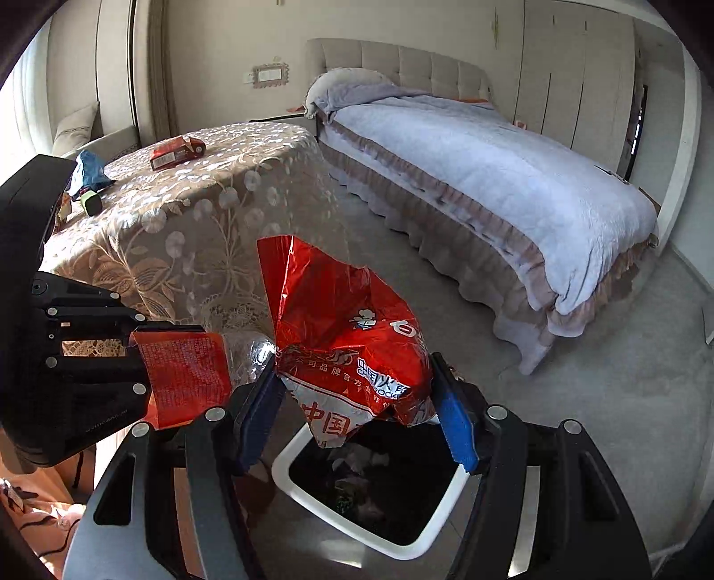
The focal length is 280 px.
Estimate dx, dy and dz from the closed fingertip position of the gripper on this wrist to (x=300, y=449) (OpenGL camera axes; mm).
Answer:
(-66, -148, -151)

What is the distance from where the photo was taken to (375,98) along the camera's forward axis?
4.701ft

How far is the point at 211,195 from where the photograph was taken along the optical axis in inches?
9.01

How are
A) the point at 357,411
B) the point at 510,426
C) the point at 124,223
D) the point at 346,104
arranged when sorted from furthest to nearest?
1. the point at 346,104
2. the point at 124,223
3. the point at 357,411
4. the point at 510,426

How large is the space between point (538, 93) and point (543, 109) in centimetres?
22.5

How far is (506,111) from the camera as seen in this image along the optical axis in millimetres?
2388

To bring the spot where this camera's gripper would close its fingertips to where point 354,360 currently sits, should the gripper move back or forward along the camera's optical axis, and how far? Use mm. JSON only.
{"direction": "back", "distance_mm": 34}

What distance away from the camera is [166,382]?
112 mm

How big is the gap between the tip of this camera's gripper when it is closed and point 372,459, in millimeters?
451

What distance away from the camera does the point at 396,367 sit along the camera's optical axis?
0.09 meters

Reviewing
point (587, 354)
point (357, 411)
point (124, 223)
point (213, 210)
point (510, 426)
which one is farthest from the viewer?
point (587, 354)

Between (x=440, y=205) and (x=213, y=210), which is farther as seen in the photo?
(x=440, y=205)

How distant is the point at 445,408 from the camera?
0.279ft

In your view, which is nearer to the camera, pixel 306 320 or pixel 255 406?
pixel 255 406

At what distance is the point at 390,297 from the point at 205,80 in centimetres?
221.1

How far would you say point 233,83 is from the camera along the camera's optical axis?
1410 mm

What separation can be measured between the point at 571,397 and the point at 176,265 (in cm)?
94.8

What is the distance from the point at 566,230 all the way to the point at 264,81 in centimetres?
210.5

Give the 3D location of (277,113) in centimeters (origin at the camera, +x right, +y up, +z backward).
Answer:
(-58.6, 134.7, -167.7)

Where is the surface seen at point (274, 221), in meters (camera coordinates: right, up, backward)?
(-0.096, 0.084, -0.307)

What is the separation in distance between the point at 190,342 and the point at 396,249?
1.01m

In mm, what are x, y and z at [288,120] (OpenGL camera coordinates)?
(-435, 1112, -1479)

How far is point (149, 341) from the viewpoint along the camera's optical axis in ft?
0.37

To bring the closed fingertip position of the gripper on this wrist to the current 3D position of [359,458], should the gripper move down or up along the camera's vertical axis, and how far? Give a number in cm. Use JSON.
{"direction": "down", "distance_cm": 28.4}

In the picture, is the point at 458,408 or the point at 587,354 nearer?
the point at 458,408

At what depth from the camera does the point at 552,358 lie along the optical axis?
2.267 ft

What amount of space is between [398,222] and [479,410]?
3.658ft
